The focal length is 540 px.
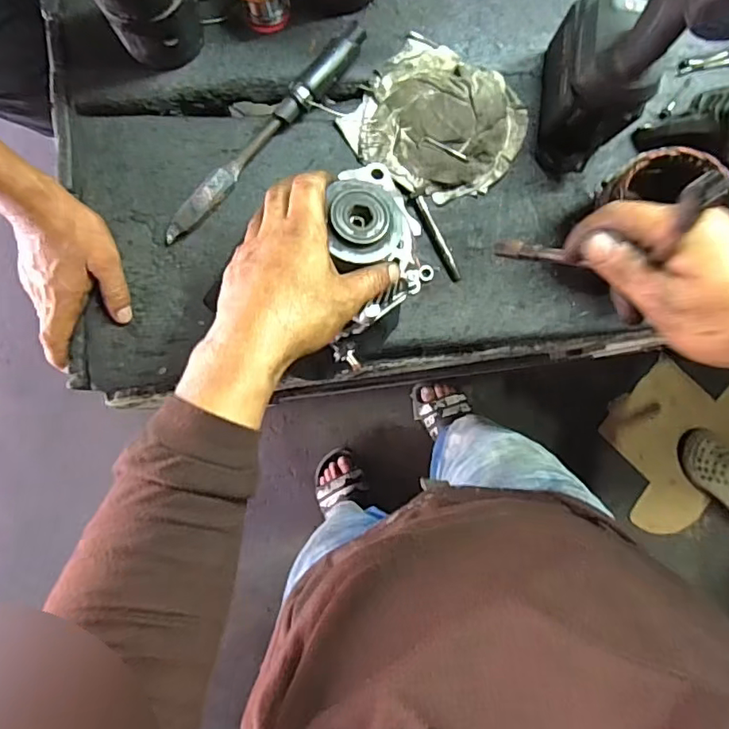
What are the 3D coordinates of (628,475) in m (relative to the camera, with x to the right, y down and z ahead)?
(0.631, 0.257, 1.288)

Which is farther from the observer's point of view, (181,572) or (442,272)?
(442,272)

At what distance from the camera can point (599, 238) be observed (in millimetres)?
296

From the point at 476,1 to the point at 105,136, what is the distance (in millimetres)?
406

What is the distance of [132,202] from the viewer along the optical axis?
538 millimetres

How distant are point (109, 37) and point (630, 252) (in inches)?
20.55

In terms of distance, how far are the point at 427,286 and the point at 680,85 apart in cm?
35.2

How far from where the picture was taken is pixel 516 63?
535 millimetres

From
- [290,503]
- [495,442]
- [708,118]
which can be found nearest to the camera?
[708,118]

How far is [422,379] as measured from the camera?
1258mm

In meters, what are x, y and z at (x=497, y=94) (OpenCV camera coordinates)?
(0.136, -0.276, 0.517)

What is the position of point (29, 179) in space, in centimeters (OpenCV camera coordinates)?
(-27.9, -15.8, 46.0)

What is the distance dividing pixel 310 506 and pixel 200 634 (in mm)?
951

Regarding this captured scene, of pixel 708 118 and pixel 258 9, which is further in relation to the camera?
pixel 258 9

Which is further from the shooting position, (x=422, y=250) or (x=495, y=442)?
(x=495, y=442)

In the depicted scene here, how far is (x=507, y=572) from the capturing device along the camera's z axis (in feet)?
0.965

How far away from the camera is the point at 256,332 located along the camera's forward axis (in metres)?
0.351

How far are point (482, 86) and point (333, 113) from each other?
0.156 m

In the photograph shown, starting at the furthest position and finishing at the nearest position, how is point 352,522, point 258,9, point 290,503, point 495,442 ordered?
point 290,503, point 495,442, point 352,522, point 258,9

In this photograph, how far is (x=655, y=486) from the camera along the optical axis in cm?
128.1

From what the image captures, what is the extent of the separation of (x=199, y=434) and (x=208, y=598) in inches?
3.74

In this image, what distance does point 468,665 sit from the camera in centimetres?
26.4

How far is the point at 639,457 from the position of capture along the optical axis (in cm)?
129.4
